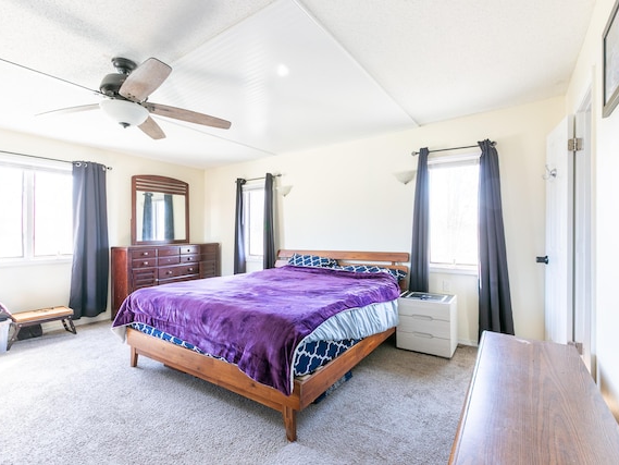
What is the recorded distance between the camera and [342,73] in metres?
2.42

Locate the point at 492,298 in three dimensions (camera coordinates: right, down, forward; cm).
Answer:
(185, 67, 314)

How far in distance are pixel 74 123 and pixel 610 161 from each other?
14.9 ft

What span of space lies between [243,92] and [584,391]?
2.91 metres

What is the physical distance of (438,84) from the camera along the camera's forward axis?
267 centimetres

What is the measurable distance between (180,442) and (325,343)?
3.52ft

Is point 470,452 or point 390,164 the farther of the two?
point 390,164

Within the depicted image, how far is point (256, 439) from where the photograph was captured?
1.85m

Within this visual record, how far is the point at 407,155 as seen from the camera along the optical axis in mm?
3823

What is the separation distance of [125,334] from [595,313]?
3.53m

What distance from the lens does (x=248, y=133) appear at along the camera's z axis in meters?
3.85

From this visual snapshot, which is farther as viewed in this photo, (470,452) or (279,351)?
(279,351)

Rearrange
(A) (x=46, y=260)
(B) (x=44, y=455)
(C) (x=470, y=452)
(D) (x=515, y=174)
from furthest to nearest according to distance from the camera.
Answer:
(A) (x=46, y=260)
(D) (x=515, y=174)
(B) (x=44, y=455)
(C) (x=470, y=452)

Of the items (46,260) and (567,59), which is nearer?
(567,59)

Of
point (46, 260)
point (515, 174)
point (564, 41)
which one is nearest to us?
point (564, 41)

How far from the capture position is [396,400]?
2300 millimetres

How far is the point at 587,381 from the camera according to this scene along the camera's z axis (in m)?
1.29

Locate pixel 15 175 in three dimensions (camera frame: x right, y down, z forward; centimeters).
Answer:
(-374, -72, 372)

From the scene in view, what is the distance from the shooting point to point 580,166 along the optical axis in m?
2.19

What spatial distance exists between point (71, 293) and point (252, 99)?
3.64m

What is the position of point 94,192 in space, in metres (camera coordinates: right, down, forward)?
(-3.08, -0.57, 4.21)

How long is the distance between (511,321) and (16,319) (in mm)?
5311

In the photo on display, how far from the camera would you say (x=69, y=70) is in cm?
226
